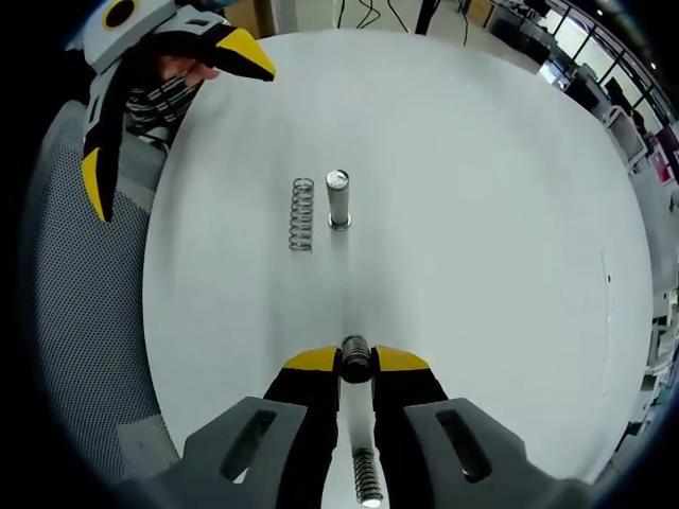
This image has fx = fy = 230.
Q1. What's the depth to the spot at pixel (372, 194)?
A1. Roughly 17.0 cm

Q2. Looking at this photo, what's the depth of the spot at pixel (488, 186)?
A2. Roughly 17.8 cm

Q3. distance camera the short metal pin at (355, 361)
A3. Roughly 10.0 cm

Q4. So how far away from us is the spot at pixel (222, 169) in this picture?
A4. Roughly 17.5 cm

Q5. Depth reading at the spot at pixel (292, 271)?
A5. Roughly 15.4 cm

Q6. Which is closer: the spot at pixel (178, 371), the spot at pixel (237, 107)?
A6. The spot at pixel (178, 371)

